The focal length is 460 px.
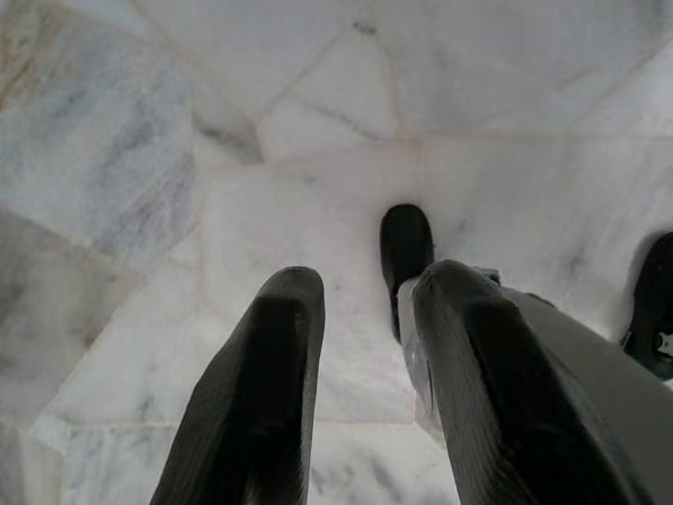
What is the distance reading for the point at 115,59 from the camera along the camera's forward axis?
2.224 ft

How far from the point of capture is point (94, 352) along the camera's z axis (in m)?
0.726

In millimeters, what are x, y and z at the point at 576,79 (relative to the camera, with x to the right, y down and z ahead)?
(324, -234, 617)

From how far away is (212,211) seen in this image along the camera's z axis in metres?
0.682

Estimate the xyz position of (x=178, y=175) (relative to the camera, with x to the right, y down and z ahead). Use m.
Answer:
(-0.233, -0.115, 0.683)

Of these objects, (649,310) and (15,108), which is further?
(15,108)

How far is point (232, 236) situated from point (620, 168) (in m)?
0.551

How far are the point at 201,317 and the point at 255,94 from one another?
33.9 cm

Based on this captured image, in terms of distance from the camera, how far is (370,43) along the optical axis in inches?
24.97

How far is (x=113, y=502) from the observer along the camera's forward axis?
0.753 m

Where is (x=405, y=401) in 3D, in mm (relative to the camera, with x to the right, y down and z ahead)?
(101, 219, 678)

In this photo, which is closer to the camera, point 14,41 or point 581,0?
point 581,0

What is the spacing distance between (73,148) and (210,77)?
0.239 metres

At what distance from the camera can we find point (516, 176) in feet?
2.077

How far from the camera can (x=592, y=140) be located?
0.622 meters

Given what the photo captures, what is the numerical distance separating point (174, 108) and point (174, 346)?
0.357m

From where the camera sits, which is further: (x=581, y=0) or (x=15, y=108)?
(x=15, y=108)

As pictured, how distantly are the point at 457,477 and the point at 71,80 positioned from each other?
0.796 metres

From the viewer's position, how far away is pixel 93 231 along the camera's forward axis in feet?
2.321

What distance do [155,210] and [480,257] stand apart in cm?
48.3

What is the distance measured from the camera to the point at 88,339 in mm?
726
